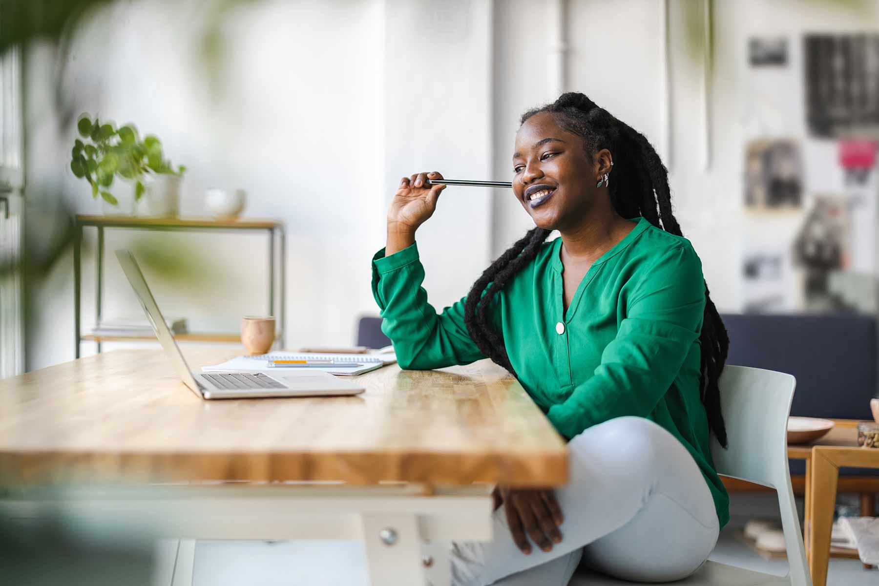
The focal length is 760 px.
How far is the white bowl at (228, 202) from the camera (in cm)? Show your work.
Endpoints: (205, 203), (245, 203)
Actual size ≈ 14.7 cm
Apparent size = 245 − 205 = 40 px
Distance from the camera = focal length × actual size / apparent size = 760 × 14.7 / 40 = 279.3 cm
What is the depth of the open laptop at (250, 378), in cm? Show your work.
Endpoints: (117, 252), (362, 393)
Actual size ≈ 35.6 cm
Apparent size = √((362 − 117)² + (393 − 252)²) = 283 px
Distance from the camera = focal length × actual size / apparent size = 760 × 35.6 / 283 = 95.6 cm
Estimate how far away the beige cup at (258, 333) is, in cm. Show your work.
Endpoints: (258, 316), (258, 355)
Actual size ≈ 8.1 cm
Apparent size = 355 − 316 = 39 px
Distance from the camera = focal length × actual size / apparent size = 760 × 8.1 / 39 = 157.8 cm
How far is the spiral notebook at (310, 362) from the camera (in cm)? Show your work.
Endpoints: (204, 370), (394, 359)
Actual size ≈ 34.4 cm
Apparent size = √((394 − 204)² + (370 − 359)²) = 190 px
Distance from the camera = focal length × actual size / apparent size = 760 × 34.4 / 190 = 137.6 cm
